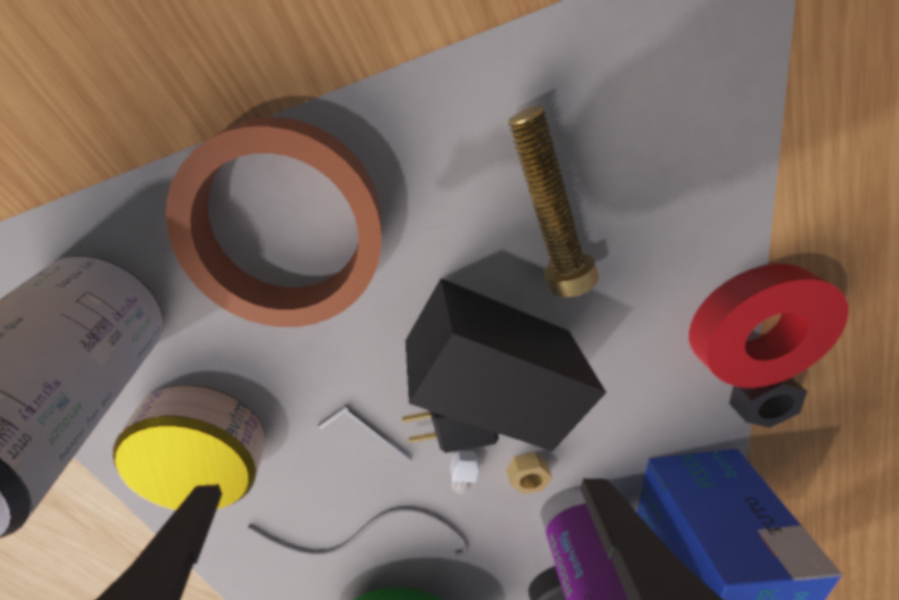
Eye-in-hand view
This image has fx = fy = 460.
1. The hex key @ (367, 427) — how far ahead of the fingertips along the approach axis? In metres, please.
Close to 0.135 metres.
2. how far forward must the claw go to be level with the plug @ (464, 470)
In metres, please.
0.127 metres.
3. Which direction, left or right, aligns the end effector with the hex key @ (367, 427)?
Left, as far as I can tell.
